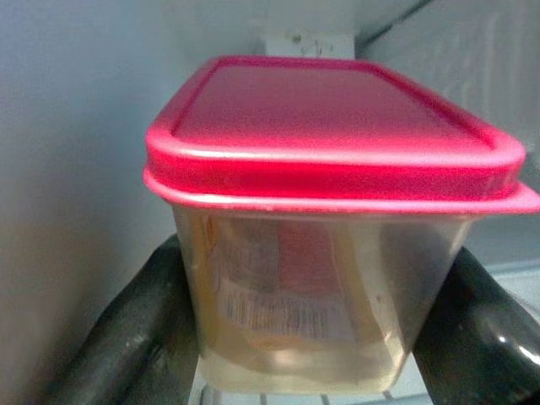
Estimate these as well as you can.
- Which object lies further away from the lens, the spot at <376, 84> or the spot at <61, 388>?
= spot at <376, 84>
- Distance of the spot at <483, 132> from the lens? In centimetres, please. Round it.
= 6
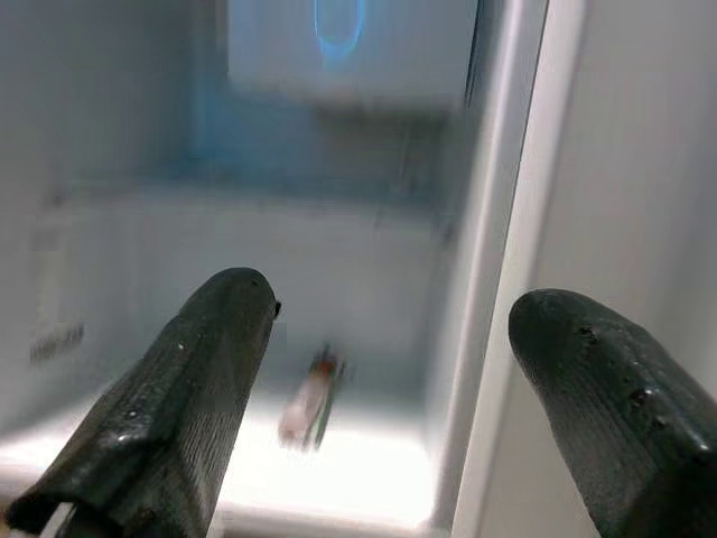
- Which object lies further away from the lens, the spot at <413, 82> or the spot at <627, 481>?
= spot at <413, 82>
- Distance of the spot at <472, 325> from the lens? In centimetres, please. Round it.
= 26
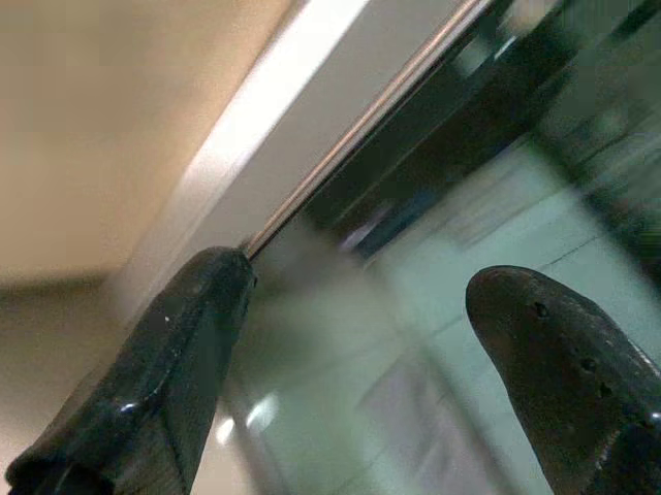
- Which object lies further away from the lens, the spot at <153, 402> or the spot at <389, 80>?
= spot at <389, 80>
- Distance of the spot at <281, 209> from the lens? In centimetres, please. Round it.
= 84
